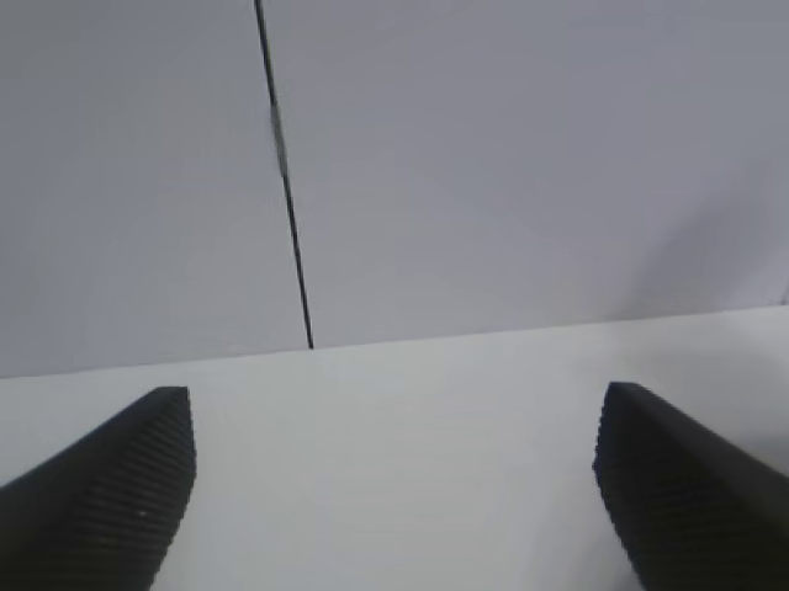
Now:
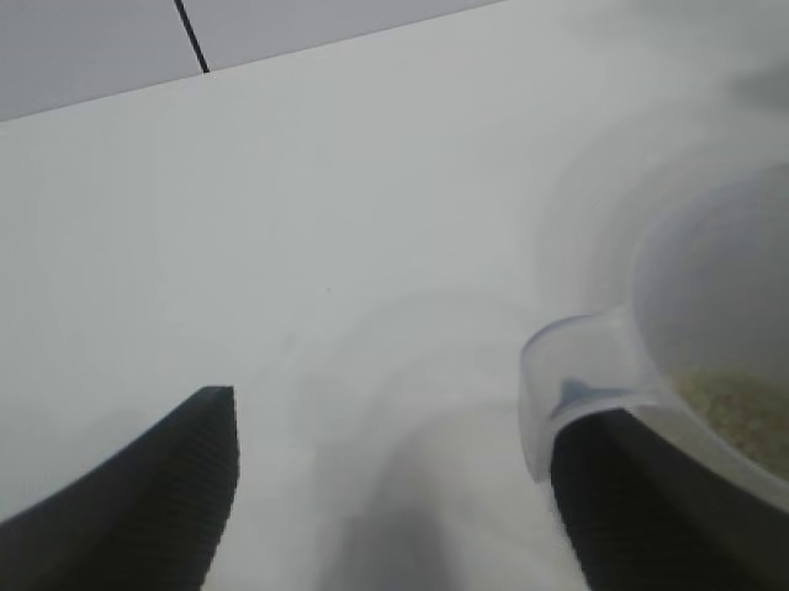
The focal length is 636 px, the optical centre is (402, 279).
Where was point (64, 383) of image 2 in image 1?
out of view
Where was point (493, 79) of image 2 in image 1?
[526, 409]
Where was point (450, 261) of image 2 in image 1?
[481, 572]
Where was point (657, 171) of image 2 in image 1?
hidden
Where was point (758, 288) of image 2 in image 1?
out of view
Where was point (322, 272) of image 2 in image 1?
[392, 562]
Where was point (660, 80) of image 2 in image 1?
hidden
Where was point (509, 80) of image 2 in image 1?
[537, 413]
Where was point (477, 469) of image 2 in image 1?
out of view
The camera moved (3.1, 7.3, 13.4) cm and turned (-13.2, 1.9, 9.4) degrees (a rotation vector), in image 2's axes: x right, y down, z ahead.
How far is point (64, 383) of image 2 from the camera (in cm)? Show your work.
Match in image 1: out of view, so can't triangulate
Estimated depth ≈ 21.8 cm
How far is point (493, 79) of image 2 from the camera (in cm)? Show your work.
Match in image 1: (526, 409)
Lens distortion: small
Without the rotation = (526, 409) rotated by (13.2, -1.9, -9.4) degrees = (510, 241)
Parallax in y = 241 - 79 = 162 px
Pixels from centre = 241 - 279 = -38 px
Depth = (focal length * move down - pixels from centre * move ahead) / parallax = (636 * 7.3 - (-38) * 13.4) / 162 = (4642.8 - (-509.2)) / 162 = 5152 / 162 = 31.8 cm
